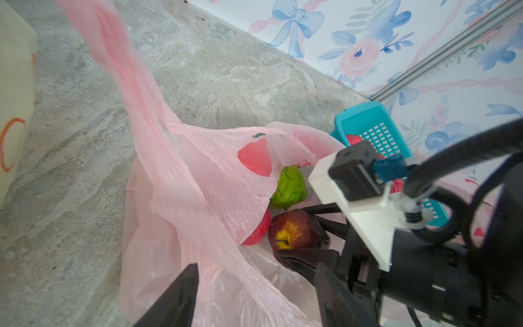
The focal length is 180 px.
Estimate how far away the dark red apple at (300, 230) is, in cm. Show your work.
Real size ≈ 6.8 cm
Opposite edges: (268, 235), (322, 227)
Size in the image = √((322 - 268)² + (235 - 227)²) = 55 px
Distance from the camera = focal length · real size / size in the image = 180 · 6.8 / 55 = 22.3 cm
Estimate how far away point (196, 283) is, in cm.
9.0
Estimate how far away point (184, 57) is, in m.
0.315
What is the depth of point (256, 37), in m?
0.477
